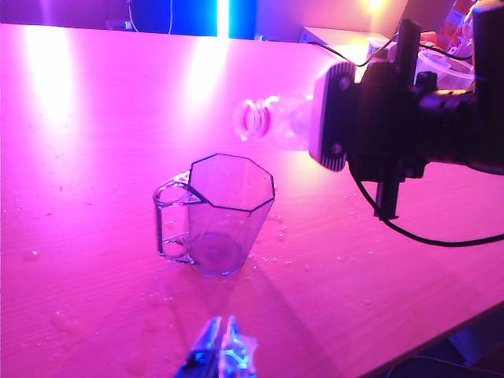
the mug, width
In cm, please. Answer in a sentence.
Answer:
The estimated width of the mug is 9.5cm.
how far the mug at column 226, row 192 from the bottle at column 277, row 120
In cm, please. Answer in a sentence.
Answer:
The distance of the mug at column 226, row 192 from the bottle at column 277, row 120 is about 8.1cm.
